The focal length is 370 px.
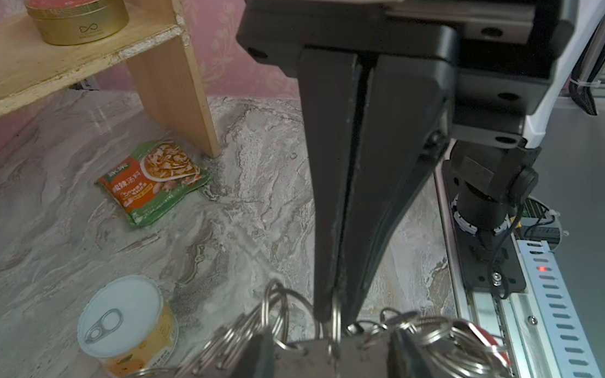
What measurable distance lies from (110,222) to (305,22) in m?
0.51

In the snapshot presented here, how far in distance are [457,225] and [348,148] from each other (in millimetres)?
426

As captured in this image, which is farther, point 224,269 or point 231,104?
point 231,104

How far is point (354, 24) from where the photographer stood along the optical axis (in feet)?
0.34

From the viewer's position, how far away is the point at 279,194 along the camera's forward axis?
0.55 metres

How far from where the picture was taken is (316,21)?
10.8 centimetres

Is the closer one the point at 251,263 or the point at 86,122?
the point at 251,263

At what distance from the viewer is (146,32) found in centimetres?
44.1

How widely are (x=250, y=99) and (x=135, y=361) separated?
0.46 meters

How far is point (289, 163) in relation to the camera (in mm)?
590

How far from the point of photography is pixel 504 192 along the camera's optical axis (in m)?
0.38

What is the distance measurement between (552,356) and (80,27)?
606 millimetres

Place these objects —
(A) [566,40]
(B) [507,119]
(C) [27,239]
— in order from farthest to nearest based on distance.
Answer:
(C) [27,239]
(B) [507,119]
(A) [566,40]

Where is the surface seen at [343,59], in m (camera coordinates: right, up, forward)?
(0.012, 0.035, 0.103)

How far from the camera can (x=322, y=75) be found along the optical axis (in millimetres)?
107

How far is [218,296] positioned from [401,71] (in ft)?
1.33

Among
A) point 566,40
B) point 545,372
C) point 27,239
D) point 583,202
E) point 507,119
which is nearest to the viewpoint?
point 566,40

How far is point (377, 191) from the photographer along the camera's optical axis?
105 millimetres

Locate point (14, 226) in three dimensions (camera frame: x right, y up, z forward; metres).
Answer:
(-0.391, -0.043, 0.547)

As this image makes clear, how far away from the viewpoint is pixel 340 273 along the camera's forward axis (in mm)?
114

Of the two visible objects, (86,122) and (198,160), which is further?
(86,122)

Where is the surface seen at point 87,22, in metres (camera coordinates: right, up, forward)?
(-0.241, 0.177, 0.416)

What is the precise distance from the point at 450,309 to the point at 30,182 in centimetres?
62.2
